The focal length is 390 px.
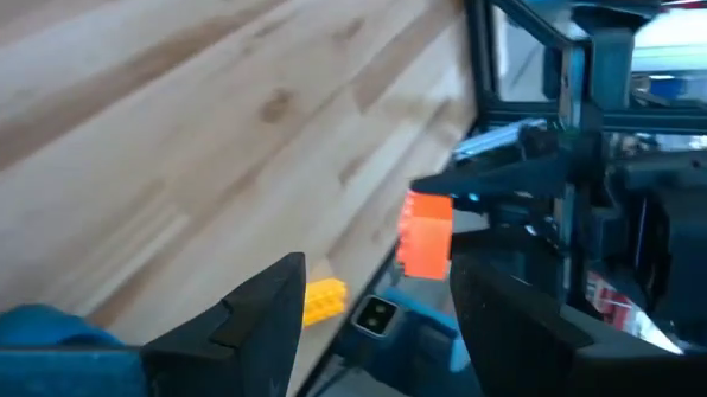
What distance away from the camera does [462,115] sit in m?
0.63

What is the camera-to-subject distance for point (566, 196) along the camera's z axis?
204 millimetres

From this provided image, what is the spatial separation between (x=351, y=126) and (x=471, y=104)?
13.29 inches

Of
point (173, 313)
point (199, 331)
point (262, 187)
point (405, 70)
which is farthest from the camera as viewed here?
point (405, 70)

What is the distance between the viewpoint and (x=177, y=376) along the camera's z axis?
3.9cm

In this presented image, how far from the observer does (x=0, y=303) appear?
0.19 meters

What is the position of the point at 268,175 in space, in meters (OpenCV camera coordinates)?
(-0.070, -0.018, 0.317)

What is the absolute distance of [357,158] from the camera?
1.352 feet

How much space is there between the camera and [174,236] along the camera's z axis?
0.26 metres

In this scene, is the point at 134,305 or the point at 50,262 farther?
the point at 134,305

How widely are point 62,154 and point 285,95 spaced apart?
0.16 metres

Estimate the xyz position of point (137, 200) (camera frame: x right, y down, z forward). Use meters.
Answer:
(-0.133, 0.002, 0.234)

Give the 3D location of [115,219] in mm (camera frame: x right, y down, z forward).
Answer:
(-141, 13, 225)

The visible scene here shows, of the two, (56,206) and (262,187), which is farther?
(262,187)

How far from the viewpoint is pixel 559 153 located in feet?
0.66

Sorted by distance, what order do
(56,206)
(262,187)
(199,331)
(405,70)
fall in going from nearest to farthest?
1. (199,331)
2. (56,206)
3. (262,187)
4. (405,70)

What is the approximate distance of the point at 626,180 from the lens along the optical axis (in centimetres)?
18.5

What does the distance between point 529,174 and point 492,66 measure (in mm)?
512

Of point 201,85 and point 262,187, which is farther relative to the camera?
point 262,187

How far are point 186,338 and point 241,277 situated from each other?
26.1cm

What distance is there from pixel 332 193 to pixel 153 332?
199 millimetres

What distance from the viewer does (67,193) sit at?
204 mm

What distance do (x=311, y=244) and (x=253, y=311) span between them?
12.02 inches
